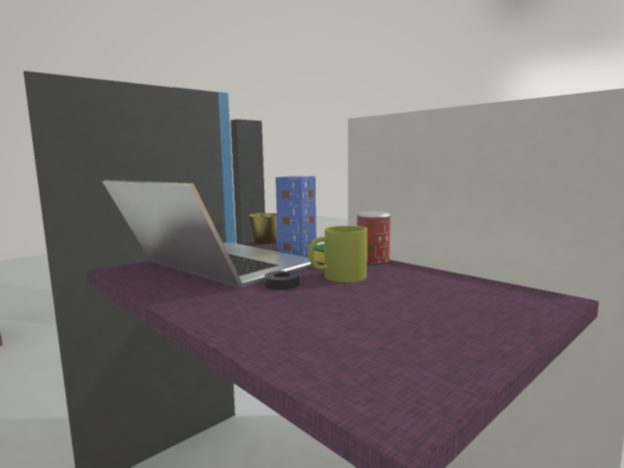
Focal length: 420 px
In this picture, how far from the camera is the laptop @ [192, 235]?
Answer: 75.1 cm
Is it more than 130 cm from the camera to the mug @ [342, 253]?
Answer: no
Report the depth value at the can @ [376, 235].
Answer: 89.8 cm
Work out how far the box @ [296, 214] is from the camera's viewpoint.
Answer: 98.7 cm
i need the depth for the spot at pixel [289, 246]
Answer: 101.1 cm
